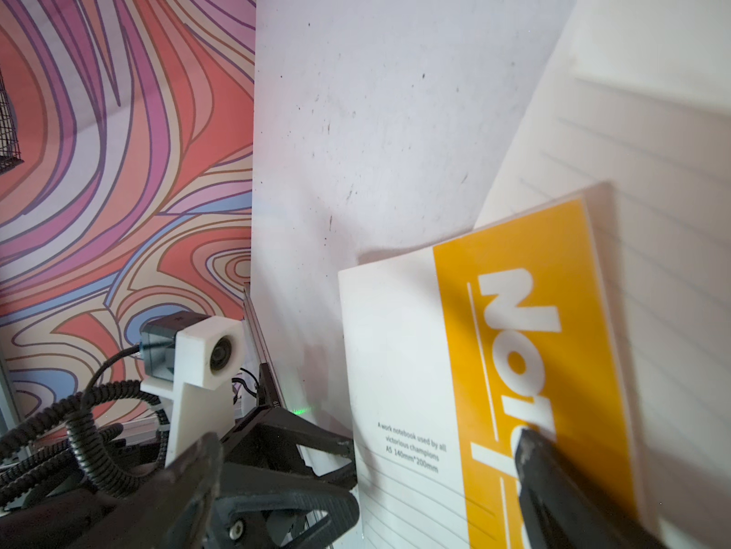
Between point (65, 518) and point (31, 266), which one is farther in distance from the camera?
point (31, 266)

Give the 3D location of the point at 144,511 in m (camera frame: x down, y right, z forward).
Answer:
(0.047, -0.047, 0.067)

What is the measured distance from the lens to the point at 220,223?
562 millimetres

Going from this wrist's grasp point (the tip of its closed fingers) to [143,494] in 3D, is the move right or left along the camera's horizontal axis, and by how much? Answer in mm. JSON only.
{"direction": "left", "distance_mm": 53}

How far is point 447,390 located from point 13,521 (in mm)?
225

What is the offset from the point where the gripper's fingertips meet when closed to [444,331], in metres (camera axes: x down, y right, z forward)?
(-0.029, 0.030, 0.032)

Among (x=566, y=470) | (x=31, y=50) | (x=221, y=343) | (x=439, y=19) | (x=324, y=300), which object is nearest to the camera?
(x=566, y=470)

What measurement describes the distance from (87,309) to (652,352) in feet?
2.288

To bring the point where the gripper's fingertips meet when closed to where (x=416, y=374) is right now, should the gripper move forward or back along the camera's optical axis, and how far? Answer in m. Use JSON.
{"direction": "forward", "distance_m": 0.050}

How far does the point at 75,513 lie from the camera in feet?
0.571

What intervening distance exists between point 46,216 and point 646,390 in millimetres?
662

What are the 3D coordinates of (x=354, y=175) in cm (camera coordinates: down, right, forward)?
(-5.8, -0.7, 19.3)

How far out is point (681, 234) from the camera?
0.062 metres

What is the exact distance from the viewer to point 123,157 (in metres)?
0.470

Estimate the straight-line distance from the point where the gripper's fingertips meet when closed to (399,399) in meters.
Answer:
0.066

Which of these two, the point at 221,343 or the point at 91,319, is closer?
the point at 221,343

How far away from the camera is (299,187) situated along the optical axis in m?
0.290

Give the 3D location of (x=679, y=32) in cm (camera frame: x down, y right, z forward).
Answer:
(-4.5, 6.3, 6.0)

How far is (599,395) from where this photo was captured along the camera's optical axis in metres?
0.077

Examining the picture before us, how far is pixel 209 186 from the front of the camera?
1.742 ft

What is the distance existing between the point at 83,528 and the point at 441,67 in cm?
28.8

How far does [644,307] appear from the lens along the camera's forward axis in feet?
0.224

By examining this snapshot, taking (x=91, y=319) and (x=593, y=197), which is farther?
(x=91, y=319)

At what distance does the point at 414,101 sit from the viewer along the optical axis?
5.45 inches

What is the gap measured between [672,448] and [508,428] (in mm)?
44

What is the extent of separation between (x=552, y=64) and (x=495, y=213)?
0.040m

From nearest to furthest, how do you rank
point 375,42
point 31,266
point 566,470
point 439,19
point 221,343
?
point 566,470 < point 439,19 < point 375,42 < point 221,343 < point 31,266
